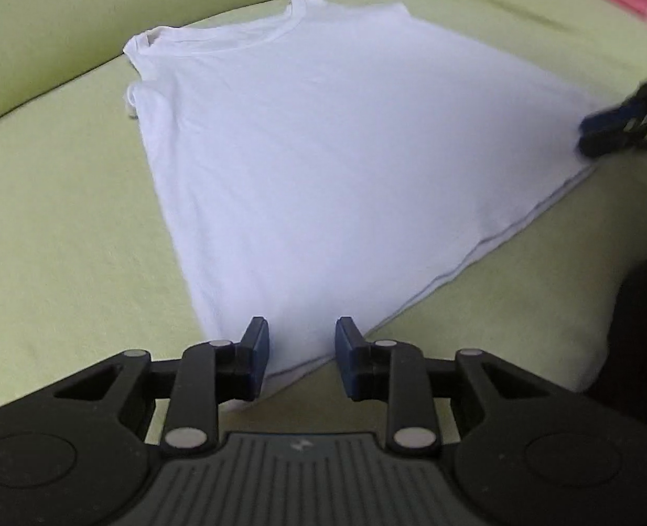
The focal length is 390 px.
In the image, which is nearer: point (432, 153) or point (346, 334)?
point (346, 334)

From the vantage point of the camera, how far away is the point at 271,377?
178 mm

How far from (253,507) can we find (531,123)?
34.0 centimetres

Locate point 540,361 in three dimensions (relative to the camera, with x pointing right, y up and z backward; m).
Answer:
(0.117, -0.054, -0.184)

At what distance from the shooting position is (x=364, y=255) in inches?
8.74

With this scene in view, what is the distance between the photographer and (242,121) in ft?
0.999

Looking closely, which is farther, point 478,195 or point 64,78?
point 64,78

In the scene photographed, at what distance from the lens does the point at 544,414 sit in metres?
0.065

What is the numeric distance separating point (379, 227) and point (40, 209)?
1.002 ft

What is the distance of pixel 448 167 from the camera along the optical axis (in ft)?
0.849

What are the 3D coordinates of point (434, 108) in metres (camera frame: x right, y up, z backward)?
(0.093, 0.126, -0.297)

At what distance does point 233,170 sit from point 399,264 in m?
0.137

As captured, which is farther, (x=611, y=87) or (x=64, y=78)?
(x=64, y=78)

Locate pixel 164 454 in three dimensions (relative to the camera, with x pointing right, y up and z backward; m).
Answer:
(-0.027, -0.034, -0.058)

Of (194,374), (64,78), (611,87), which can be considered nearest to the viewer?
(194,374)

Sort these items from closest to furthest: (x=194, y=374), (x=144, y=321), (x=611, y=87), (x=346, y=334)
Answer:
(x=194, y=374) < (x=346, y=334) < (x=144, y=321) < (x=611, y=87)

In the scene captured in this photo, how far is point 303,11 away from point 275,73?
179 mm

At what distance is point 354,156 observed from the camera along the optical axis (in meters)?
0.269

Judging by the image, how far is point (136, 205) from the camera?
281 millimetres

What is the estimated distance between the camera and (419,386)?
3.31 inches

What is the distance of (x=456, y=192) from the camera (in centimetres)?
24.6

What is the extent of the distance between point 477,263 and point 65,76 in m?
0.548

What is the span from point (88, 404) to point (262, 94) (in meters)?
0.319
